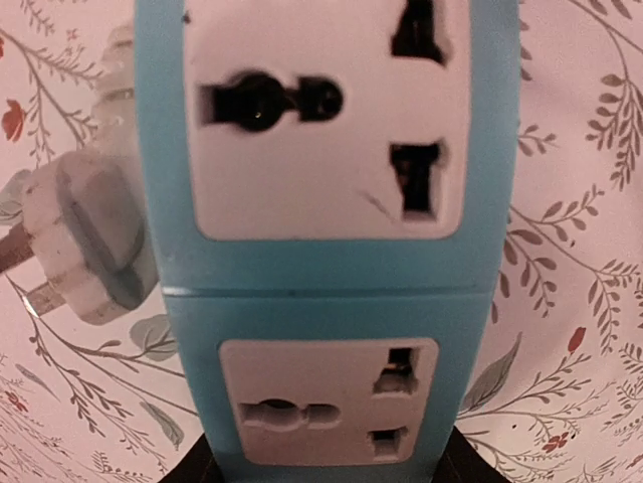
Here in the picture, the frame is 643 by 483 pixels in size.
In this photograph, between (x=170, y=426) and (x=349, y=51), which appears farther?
(x=170, y=426)

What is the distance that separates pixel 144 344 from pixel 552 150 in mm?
120

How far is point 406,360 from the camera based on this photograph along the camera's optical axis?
0.181 ft

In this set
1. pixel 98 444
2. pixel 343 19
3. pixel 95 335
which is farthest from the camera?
pixel 98 444

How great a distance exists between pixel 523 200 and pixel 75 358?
0.472ft

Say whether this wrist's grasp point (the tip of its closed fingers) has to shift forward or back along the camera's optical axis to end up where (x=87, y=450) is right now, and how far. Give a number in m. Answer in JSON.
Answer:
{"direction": "forward", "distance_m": 0.023}

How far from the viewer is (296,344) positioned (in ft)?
0.170

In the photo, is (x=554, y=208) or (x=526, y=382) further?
(x=526, y=382)

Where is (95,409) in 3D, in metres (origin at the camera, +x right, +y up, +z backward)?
(-0.089, -0.066, -0.102)

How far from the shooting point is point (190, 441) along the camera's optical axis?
10.5cm

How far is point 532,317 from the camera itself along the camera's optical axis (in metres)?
0.083

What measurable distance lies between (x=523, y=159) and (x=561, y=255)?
29mm

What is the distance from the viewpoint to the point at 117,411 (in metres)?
0.101

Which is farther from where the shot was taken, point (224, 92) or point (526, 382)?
point (526, 382)

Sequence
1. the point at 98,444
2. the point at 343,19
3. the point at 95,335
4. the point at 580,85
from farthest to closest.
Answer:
the point at 98,444 → the point at 95,335 → the point at 580,85 → the point at 343,19

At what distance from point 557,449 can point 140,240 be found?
180 millimetres

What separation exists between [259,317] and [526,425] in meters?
0.116

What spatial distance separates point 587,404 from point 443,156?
0.435 ft

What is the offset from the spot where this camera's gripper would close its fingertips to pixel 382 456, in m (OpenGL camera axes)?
(0.011, 0.006, 0.031)

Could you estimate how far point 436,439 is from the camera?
0.061 meters

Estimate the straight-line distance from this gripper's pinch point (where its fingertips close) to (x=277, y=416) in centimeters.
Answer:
4.0

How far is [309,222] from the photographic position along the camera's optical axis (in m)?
0.045

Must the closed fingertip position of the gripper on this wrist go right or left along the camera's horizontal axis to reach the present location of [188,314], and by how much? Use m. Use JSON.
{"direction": "left", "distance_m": 0.022}

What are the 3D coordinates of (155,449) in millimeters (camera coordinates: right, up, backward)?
(-68, -84, -109)

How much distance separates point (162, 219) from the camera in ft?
0.149

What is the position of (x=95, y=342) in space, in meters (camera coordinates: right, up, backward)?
(-0.072, -0.033, -0.089)

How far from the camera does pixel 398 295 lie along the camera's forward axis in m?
0.049
